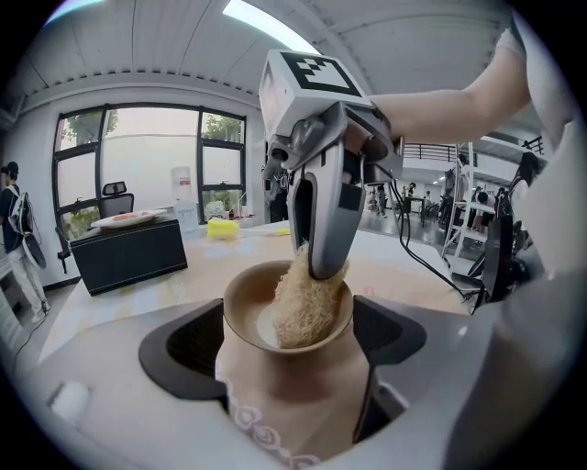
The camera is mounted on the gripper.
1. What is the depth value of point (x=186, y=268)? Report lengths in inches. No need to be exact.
9 in
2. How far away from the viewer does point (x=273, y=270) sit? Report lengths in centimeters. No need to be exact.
18 cm
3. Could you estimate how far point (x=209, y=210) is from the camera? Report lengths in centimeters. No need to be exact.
236 cm
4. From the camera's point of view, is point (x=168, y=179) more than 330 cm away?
no
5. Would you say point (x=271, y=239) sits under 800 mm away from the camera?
yes
